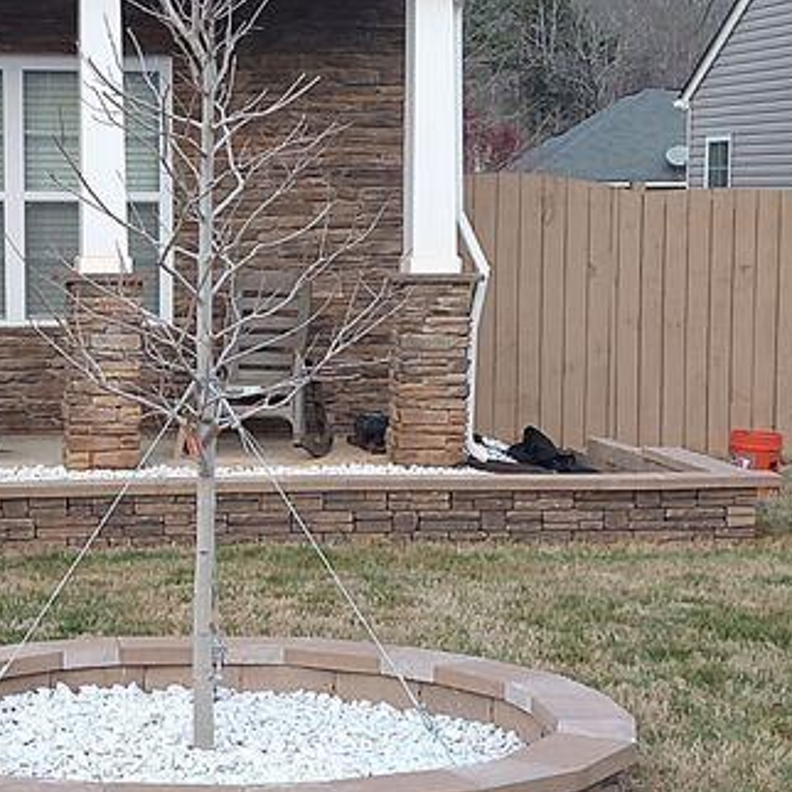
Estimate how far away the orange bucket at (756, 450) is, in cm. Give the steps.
Edge pixels: (729, 450), (783, 450)
Real size ≈ 31.4 cm
Size in the image = 783 − 729 = 54 px
Focal length ≈ 1990 px
Depth = focal length × real size / size in the image = 1990 × 31.4 / 54 = 1157.1 cm
